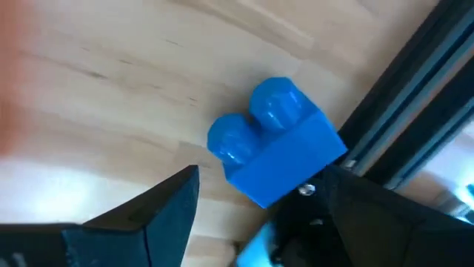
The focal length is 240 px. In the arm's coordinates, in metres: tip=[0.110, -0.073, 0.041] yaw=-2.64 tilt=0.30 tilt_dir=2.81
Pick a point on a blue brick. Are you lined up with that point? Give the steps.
Blue brick: pixel (278, 144)
Where the gripper would land: (248, 140)
Offset right in the image ≈ 0.014 m
Offset up in the image ≈ -0.001 m
Image right, in the arm's axes = (cos(yaw), sin(yaw)) = (cos(-2.64), sin(-2.64)) = (-0.877, -0.481)
Image up, in the arm's axes = (-sin(yaw), cos(yaw)) = (0.481, -0.877)
Move = offset right * image right + offset up * image up = 0.014 * (-0.877, -0.481) + (-0.001) * (0.481, -0.877) = (-0.013, -0.006) m
New position = tip + move = (0.110, -0.073) + (-0.013, -0.006) = (0.097, -0.079) m
Distance to move = sqrt((-0.013)^2 + (-0.006)^2) = 0.014 m
Lined up (within 0.02 m)? 0.014 < 0.02, so yes
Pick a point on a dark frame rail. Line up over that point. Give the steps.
Dark frame rail: pixel (415, 111)
Where the gripper would land: (248, 140)
Offset right in the image ≈ 0.125 m
Offset up in the image ≈ -0.003 m
Image right, in the arm's axes = (cos(yaw), sin(yaw)) = (cos(-2.64), sin(-2.64)) = (-0.877, -0.481)
Image up, in the arm's axes = (-sin(yaw), cos(yaw)) = (0.481, -0.877)
Move = offset right * image right + offset up * image up = 0.125 * (-0.877, -0.481) + (-0.003) * (0.481, -0.877) = (-0.111, -0.057) m
New position = tip + move = (0.110, -0.073) + (-0.111, -0.057) = (-0.001, -0.130) m
Distance to move = sqrt((-0.111)^2 + (-0.057)^2) = 0.125 m
Already lined up (within 0.02 m)? 0.125 >= 0.02, so no
